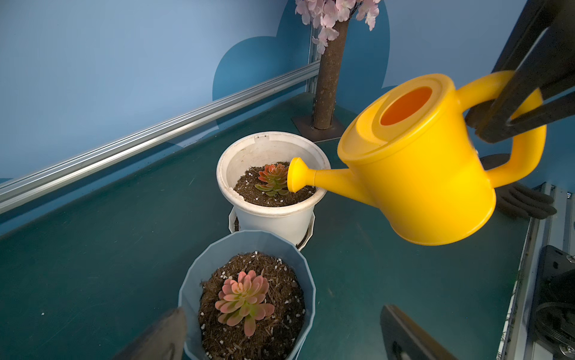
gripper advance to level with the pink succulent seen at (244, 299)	85 mm.
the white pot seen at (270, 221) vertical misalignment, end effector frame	60 mm down.
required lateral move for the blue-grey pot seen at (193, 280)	Left.
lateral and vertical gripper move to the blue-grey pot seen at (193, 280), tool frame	99 mm left; 91 mm down.
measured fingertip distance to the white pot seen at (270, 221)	167 mm.
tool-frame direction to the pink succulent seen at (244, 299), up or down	Down.
